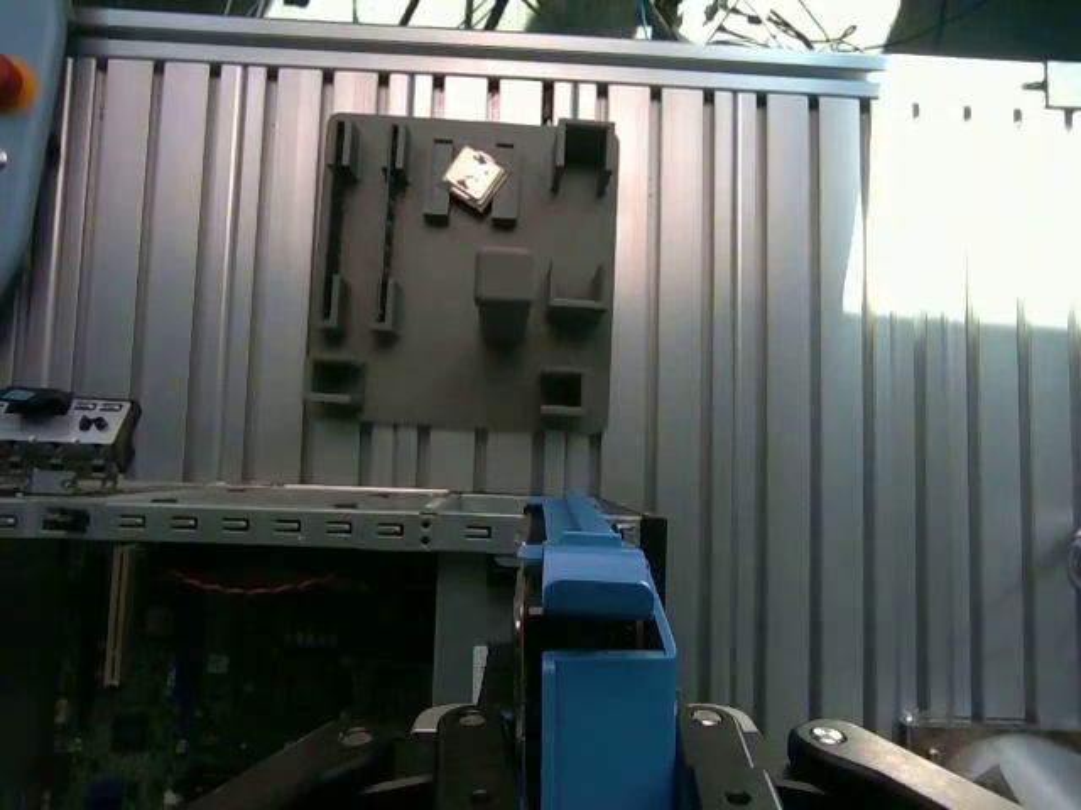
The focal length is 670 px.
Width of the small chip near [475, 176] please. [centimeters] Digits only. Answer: 3.6
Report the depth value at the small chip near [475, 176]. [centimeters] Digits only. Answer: 45.9
